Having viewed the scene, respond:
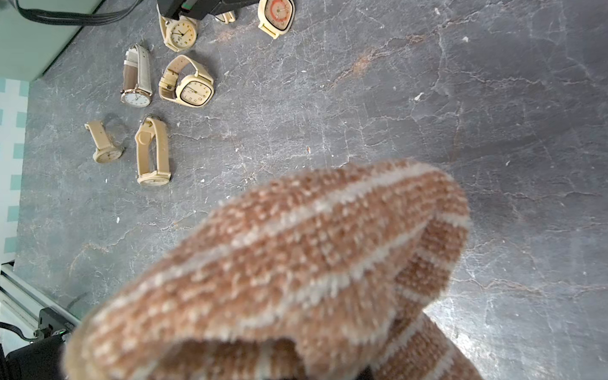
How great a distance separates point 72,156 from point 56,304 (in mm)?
230

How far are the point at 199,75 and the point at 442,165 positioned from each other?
24.9 cm

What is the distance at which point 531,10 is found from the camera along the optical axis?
17.2 cm

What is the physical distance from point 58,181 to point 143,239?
256mm

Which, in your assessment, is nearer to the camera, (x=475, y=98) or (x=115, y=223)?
(x=475, y=98)

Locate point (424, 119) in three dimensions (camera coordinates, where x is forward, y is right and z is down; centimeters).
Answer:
(20.9, 9.1, -5.0)

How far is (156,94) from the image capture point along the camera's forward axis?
0.369m

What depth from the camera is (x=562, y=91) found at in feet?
0.549

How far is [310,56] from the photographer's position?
256 millimetres

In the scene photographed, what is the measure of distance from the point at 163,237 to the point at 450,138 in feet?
1.095

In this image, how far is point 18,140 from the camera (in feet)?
1.995

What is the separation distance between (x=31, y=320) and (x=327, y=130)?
64.3 cm

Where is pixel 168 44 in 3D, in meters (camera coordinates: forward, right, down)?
(0.319, -0.152, -0.153)

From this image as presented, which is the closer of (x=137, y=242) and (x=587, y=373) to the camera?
(x=587, y=373)

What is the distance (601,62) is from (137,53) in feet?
1.479

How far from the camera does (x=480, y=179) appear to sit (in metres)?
0.192

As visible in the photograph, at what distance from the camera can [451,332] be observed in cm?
20.6

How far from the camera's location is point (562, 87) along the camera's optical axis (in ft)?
0.549

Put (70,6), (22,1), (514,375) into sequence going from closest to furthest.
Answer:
(514,375)
(22,1)
(70,6)

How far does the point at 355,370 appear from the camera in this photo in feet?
0.203

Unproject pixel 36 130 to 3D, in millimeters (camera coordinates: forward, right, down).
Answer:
(552, -498, -106)

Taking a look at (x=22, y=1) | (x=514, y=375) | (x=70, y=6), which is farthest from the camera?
(x=70, y=6)

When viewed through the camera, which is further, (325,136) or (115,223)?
(115,223)
